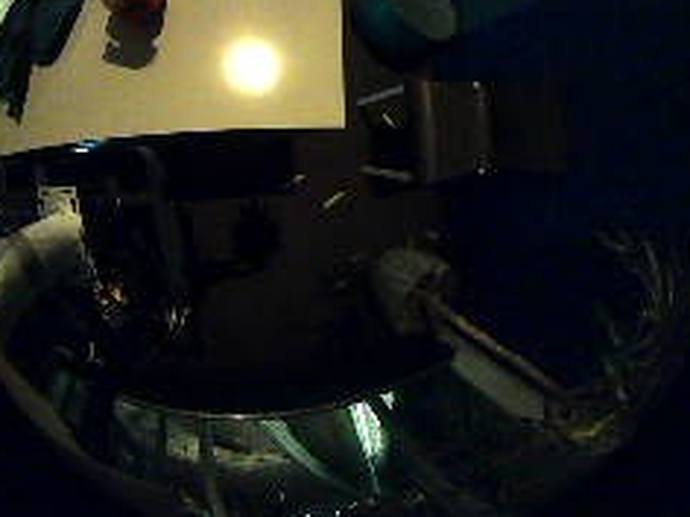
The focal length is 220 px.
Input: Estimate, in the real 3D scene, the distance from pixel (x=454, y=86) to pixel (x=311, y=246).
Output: ~1.173 m
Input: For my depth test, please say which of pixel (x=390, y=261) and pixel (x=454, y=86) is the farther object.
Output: pixel (x=390, y=261)
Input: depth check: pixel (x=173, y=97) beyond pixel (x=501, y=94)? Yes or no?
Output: no
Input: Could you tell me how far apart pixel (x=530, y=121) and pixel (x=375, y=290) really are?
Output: ~1.323 m
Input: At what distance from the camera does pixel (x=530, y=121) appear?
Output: ~0.750 m
